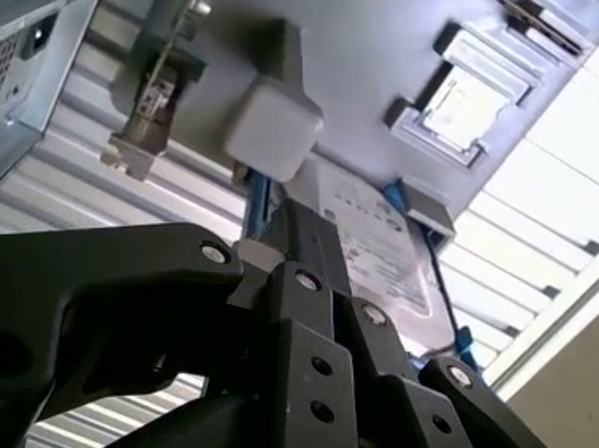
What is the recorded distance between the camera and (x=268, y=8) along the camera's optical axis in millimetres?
331

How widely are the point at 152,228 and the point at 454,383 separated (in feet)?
0.196

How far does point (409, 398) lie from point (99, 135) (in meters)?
0.317

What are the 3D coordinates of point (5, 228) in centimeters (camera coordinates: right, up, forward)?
(-19.0, -0.3, 39.7)

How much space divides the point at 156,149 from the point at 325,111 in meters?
0.134

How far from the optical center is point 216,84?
13.79 inches

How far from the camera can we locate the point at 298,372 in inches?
3.36

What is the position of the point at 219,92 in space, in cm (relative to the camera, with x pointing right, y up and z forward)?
(-4.5, 7.3, 35.2)

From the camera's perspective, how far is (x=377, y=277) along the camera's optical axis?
0.937ft

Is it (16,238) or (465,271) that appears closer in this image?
(16,238)

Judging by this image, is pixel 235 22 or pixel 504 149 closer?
pixel 235 22

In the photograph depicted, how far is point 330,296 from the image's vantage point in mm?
118

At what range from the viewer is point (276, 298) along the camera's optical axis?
10.9cm

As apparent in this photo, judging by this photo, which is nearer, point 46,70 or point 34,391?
point 34,391

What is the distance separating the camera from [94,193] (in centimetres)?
38.7

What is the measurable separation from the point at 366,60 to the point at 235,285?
0.259 metres

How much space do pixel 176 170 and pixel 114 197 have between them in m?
0.044

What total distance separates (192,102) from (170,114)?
0.062 meters

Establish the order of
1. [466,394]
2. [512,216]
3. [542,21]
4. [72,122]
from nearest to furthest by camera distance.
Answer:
1. [466,394]
2. [542,21]
3. [72,122]
4. [512,216]

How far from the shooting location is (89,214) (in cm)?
39.5

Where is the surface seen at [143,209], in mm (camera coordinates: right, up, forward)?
(-99, 9, 394)

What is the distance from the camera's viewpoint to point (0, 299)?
0.075m

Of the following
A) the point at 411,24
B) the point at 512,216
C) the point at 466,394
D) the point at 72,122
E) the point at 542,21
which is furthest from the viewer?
the point at 512,216
